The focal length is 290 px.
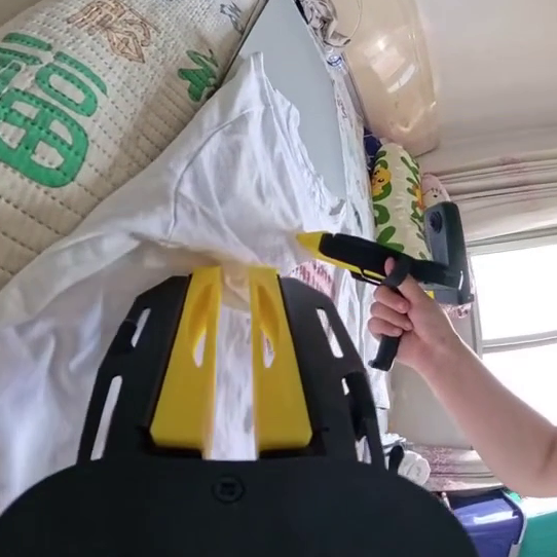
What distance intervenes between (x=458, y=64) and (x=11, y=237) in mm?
2801

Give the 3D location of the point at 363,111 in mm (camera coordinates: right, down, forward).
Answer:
(739, -1348, 2100)

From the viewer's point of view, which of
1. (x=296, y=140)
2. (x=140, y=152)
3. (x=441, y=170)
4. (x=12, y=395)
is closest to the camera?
(x=12, y=395)

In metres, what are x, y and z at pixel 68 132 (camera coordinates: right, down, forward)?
(-0.125, -0.089, 0.129)

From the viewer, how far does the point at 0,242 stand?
0.310 ft

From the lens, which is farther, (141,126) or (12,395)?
(141,126)

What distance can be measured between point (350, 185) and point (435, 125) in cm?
199.0

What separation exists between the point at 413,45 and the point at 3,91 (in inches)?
97.15

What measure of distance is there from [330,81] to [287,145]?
1018 mm

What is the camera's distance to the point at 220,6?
1.099 ft

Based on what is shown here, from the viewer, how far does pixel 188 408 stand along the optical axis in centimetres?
6.7

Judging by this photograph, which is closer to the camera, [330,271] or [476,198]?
[330,271]

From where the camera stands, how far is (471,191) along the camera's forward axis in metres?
2.116

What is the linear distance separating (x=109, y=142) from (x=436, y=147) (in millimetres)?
3114

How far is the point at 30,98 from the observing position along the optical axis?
10.6 centimetres

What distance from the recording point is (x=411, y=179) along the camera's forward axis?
1778 mm

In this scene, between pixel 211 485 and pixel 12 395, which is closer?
pixel 211 485

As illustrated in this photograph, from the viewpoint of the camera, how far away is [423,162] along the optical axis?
8.147 feet

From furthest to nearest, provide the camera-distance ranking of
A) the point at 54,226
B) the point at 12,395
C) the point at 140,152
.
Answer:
the point at 140,152
the point at 54,226
the point at 12,395

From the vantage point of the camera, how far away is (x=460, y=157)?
2.269 meters

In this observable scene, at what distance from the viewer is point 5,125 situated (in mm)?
94

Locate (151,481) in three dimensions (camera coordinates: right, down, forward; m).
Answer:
(-0.023, 0.041, 0.045)

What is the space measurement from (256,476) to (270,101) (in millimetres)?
425
